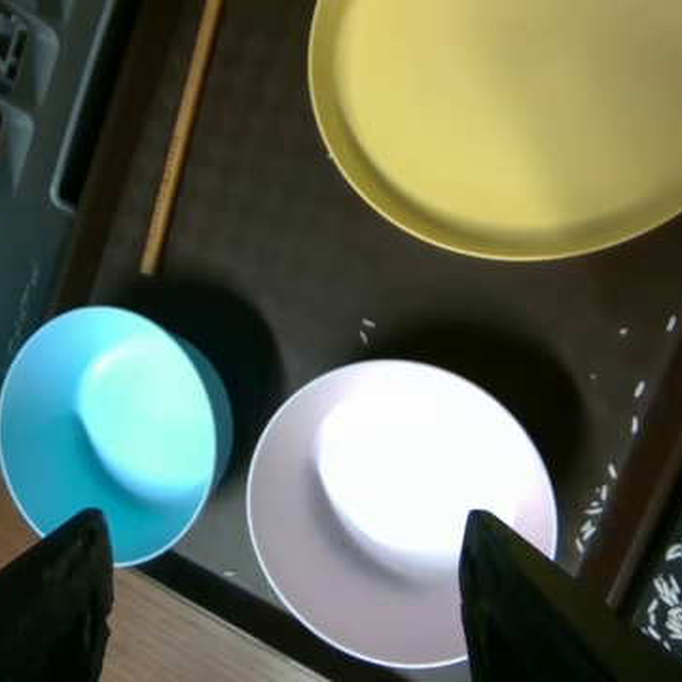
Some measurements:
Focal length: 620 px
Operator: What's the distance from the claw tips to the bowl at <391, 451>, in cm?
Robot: 18.5 centimetres
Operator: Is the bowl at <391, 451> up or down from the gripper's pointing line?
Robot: down
